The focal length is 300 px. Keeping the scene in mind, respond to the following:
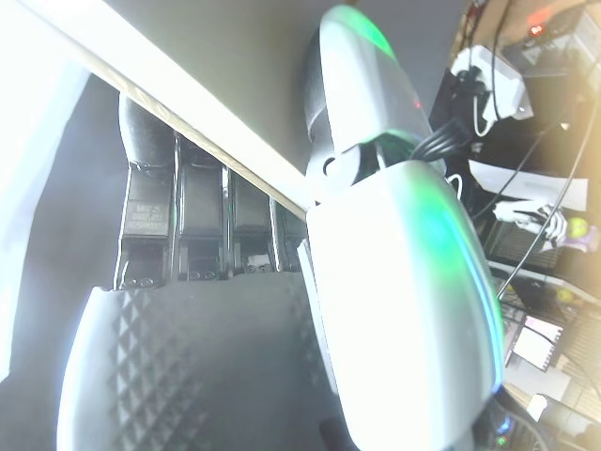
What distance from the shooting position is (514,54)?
1.736 ft

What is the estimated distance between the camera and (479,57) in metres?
0.587

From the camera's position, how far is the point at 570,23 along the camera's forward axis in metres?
0.427

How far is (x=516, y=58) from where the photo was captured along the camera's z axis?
20.90 inches

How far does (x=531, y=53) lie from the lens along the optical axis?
0.490 metres

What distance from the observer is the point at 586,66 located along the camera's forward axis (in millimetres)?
450

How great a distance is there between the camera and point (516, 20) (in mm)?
502

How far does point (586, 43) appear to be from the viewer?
1.408 ft

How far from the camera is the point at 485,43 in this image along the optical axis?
56.6 centimetres
